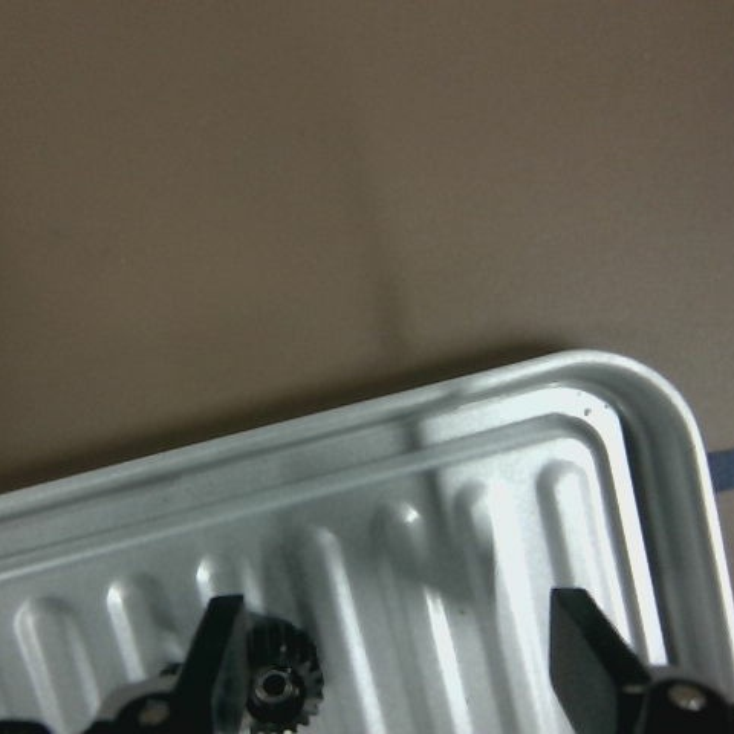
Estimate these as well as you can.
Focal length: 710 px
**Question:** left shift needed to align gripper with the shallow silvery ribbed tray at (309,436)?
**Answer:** yes

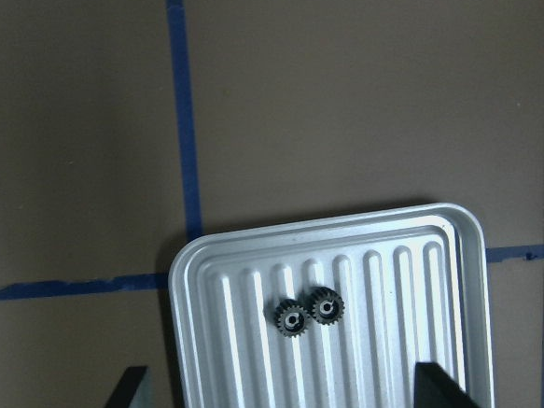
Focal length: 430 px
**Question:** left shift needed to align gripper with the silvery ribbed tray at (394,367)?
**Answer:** no

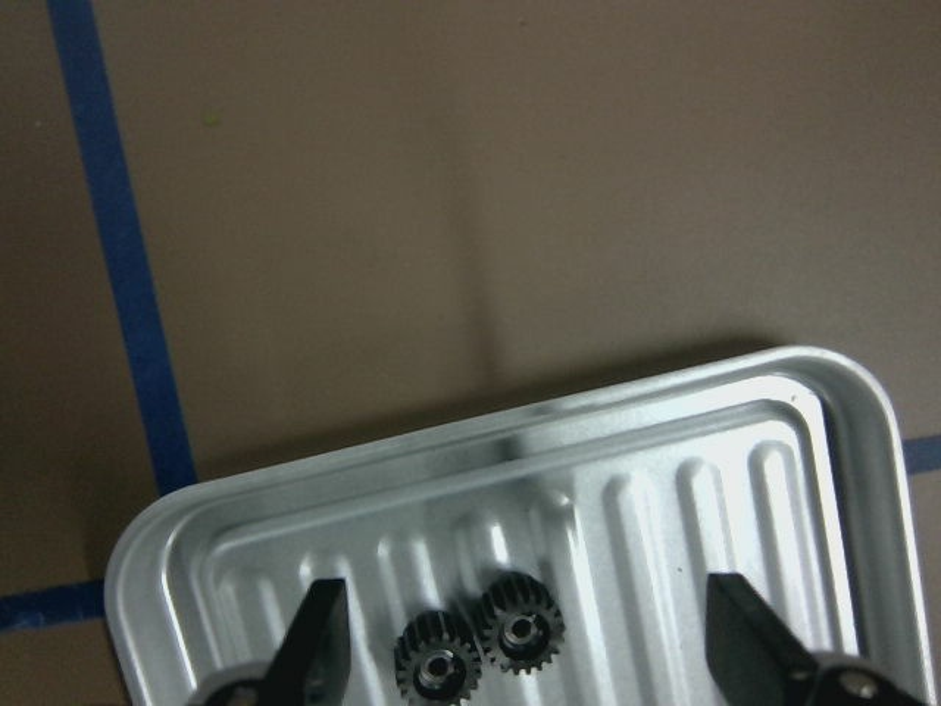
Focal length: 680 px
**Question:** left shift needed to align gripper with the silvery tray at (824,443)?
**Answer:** no

